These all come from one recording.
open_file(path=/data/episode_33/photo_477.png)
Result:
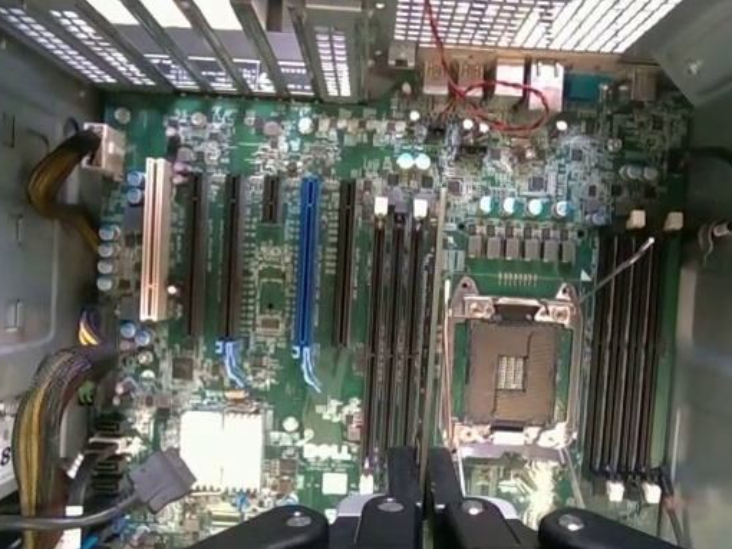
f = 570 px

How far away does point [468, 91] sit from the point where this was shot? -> 26.7 centimetres
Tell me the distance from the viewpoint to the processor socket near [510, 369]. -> 30.9 centimetres
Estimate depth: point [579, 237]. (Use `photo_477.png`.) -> 31.0 centimetres
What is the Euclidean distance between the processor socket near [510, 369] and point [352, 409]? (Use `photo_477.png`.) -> 9.0 centimetres
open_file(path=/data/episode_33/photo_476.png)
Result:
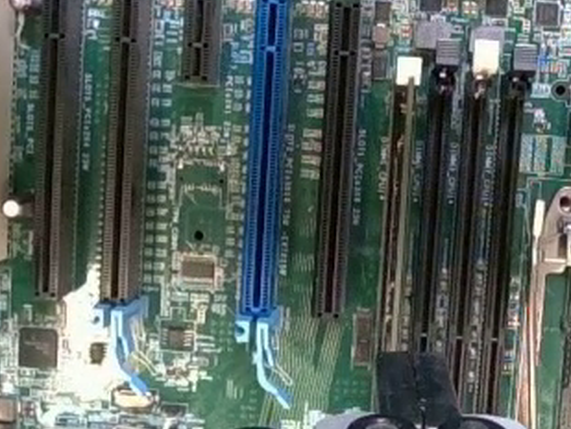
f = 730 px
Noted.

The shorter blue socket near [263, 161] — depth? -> 20.7 centimetres
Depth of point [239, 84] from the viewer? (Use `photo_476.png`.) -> 21.0 centimetres
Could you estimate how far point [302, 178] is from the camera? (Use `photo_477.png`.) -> 30.3 centimetres
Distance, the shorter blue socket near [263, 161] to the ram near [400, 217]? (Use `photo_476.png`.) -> 4.2 centimetres
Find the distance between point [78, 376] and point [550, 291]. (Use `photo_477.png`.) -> 23.8 centimetres
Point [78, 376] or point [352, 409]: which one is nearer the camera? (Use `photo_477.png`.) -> Point [78, 376]
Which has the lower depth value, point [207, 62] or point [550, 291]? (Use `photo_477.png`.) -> Point [207, 62]
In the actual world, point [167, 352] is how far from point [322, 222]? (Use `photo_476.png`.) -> 6.1 centimetres
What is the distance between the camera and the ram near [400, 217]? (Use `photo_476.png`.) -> 20.7 centimetres
